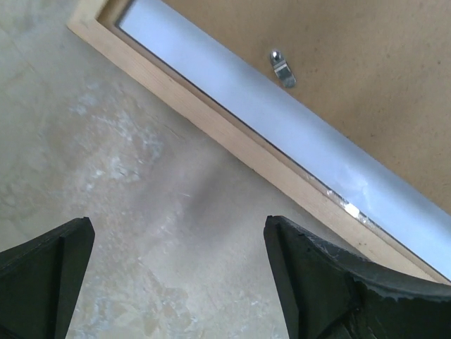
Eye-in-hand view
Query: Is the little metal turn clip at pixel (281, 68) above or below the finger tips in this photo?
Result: above
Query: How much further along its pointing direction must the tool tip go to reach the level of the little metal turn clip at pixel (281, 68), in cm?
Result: 10.2 centimetres
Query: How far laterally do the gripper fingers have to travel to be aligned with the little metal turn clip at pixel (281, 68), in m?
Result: right: 0.064 metres
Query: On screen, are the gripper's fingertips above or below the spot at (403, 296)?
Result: above
